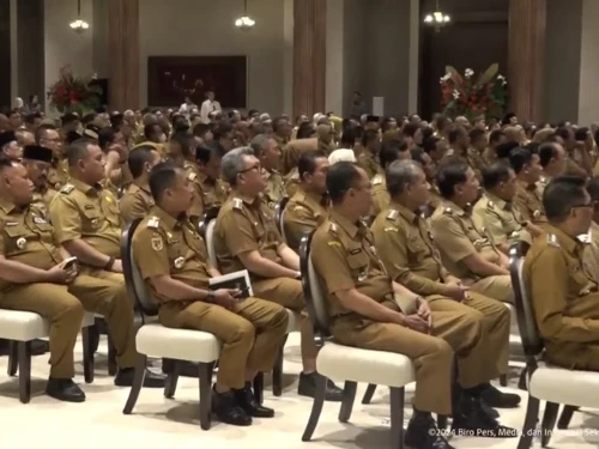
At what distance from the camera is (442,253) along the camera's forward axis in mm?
6131

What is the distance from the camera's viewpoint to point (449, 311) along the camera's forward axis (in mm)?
5329

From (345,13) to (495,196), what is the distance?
615 inches

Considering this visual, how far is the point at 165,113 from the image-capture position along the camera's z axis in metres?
17.7

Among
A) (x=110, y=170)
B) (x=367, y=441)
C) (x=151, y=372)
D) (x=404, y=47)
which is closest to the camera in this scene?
(x=367, y=441)

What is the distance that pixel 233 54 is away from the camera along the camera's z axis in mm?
24006

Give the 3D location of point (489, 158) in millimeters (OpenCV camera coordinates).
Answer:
(1925, -668, 10838)

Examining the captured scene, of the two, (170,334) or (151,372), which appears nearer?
(170,334)

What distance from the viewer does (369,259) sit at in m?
5.13

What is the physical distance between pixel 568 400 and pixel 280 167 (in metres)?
4.84

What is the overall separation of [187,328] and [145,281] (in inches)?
14.1

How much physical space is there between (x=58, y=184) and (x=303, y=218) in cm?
252

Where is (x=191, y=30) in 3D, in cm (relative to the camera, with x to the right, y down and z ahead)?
(-247, -443, 2424)

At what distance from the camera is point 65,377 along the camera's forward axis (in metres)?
5.86

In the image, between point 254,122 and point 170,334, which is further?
point 254,122

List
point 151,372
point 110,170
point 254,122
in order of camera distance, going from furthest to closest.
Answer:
point 254,122 → point 110,170 → point 151,372

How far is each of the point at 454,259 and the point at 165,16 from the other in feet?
63.4

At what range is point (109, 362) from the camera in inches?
255

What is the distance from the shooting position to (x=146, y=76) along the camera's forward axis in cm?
2443

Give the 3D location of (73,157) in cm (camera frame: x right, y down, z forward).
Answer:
(-140, -42, 657)

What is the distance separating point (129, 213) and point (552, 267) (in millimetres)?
3218

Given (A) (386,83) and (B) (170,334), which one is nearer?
(B) (170,334)

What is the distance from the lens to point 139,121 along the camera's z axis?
51.0 feet
